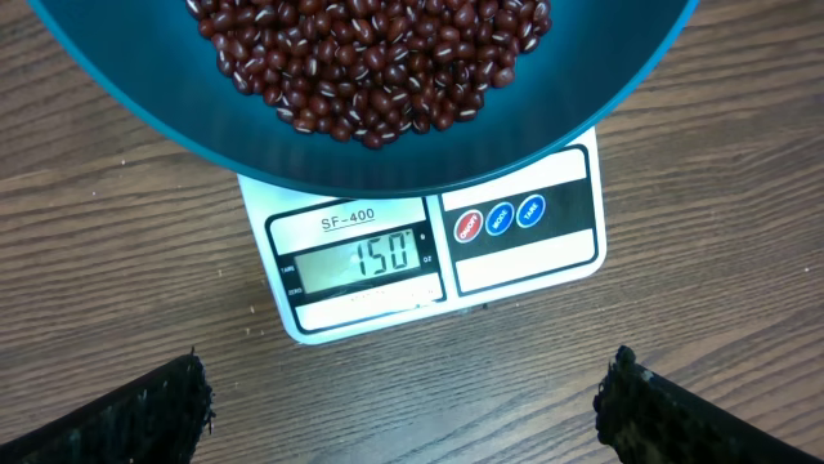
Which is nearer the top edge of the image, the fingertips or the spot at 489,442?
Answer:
the fingertips
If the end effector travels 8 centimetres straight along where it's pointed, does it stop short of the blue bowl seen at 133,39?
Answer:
no
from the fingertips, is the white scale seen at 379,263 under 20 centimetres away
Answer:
yes
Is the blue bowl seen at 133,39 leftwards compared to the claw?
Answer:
yes
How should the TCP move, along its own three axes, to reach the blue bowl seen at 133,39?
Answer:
left by 7.3 centimetres / up by 7.0 centimetres / forward by 4.9 centimetres
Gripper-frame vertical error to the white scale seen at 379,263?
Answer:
down by 2.1 centimetres
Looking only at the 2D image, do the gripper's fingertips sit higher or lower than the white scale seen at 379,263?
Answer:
lower
